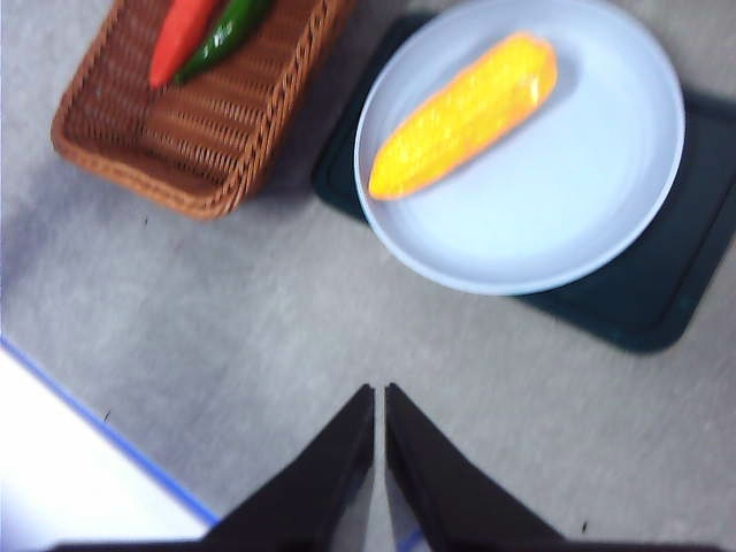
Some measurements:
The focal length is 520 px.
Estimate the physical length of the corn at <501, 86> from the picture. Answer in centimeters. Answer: 13.9 centimeters
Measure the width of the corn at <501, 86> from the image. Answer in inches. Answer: 1.8 inches
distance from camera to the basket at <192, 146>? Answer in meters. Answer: 0.423 meters
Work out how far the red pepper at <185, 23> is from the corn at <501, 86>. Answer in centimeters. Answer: 26.8 centimeters
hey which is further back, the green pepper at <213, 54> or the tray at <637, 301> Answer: the green pepper
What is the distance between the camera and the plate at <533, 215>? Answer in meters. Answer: 0.336 meters
